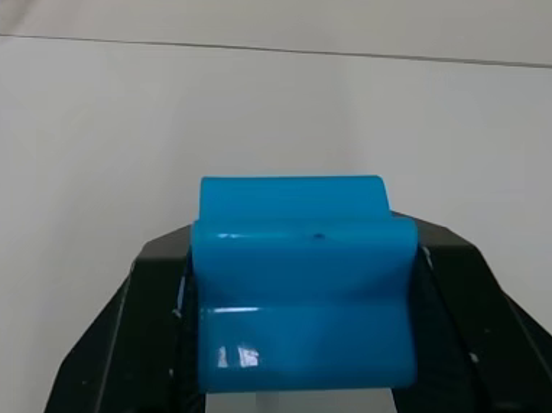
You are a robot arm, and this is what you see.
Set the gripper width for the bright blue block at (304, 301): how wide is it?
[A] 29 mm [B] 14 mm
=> [A] 29 mm
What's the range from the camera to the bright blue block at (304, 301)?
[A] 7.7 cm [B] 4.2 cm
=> [A] 7.7 cm
